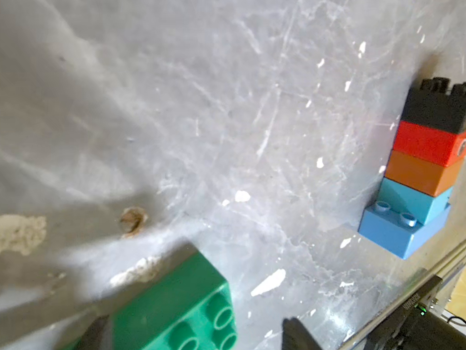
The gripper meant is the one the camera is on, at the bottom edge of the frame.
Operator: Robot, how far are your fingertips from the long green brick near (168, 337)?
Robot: ~1.4 cm.
